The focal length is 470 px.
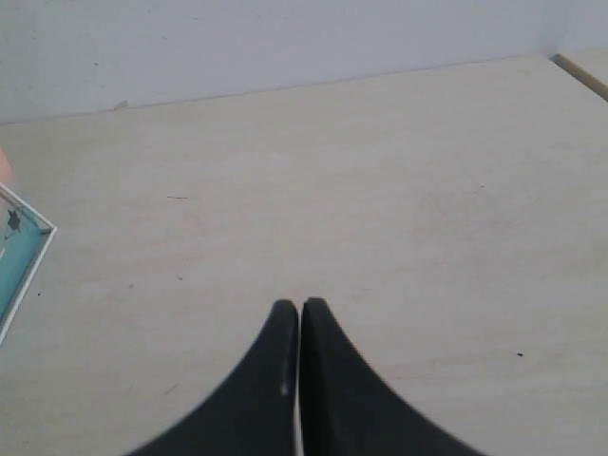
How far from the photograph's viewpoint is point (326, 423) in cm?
6.8

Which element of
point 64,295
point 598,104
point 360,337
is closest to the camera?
point 360,337

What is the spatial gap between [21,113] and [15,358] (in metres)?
0.45

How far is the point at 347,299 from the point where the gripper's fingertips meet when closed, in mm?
229

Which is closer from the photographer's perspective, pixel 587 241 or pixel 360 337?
pixel 360 337

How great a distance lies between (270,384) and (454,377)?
0.24 m

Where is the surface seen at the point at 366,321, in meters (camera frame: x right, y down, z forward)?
(0.044, 0.079, 0.326)

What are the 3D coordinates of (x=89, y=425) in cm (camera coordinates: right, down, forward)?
(-12.9, 13.2, 28.8)

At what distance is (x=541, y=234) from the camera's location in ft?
1.24

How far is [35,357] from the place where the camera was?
0.33 metres

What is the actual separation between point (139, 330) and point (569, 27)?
26.20 inches

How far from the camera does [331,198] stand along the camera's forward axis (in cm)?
44.5

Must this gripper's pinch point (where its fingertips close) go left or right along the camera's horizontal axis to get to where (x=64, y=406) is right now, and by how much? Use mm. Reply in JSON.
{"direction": "left", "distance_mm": 151}

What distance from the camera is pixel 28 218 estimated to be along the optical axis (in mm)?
413

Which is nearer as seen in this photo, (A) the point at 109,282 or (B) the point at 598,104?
(A) the point at 109,282

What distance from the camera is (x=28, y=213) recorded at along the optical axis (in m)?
0.41

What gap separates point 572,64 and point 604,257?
39.4 centimetres

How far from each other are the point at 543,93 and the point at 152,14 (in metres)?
0.49

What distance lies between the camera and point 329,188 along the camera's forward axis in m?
0.46

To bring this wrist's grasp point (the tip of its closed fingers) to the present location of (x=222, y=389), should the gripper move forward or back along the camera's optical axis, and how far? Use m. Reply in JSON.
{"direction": "back", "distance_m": 0.043}

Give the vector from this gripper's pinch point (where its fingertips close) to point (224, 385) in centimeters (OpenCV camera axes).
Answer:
(-1.2, -0.3, -4.2)

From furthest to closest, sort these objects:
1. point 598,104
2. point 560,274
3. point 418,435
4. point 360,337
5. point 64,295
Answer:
point 598,104 → point 64,295 → point 560,274 → point 360,337 → point 418,435

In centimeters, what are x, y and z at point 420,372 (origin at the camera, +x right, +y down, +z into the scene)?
(7.3, 10.2, 29.2)

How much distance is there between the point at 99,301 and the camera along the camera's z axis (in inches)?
14.55

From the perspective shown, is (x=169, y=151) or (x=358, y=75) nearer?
(x=169, y=151)

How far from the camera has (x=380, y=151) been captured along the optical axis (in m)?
0.50
